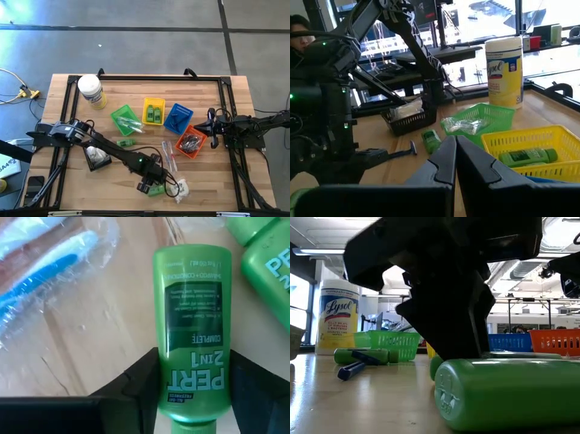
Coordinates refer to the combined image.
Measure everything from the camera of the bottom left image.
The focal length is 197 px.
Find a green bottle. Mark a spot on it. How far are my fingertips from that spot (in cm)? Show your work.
Where the fingertips would meet: at (192, 361), depth ≈ 11.0 cm
Green bottle: at (193, 325), depth ≈ 8.3 cm
Ahead = object depth − fingertip depth = 8.3 − 11.0 = -2.7 cm
Right of the fingertips ≈ -0.2 cm
Down from the fingertips ≈ -2.0 cm
Total distance = √(ahead² + right² + down²) = √((-2.7)² + (-0.2)² + (-2.0)²) = 3.4 cm
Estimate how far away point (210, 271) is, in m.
0.082
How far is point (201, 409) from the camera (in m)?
0.083
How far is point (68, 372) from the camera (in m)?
0.109
